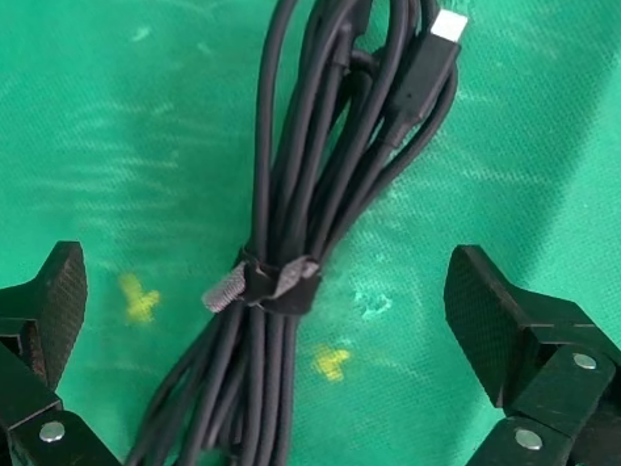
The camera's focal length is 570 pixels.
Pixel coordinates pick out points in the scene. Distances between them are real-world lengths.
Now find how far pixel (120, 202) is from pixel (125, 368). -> Approximately 5.4 cm.
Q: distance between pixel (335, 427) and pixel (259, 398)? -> Approximately 3.5 cm.
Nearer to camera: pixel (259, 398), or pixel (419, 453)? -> Pixel (259, 398).
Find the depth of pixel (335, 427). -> Approximately 18.9 cm.
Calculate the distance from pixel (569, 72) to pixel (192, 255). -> Approximately 12.2 cm.
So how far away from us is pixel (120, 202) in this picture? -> Approximately 16.9 cm.
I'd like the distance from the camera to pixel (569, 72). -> Approximately 17.4 cm.
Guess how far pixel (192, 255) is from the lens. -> Approximately 17.5 cm.
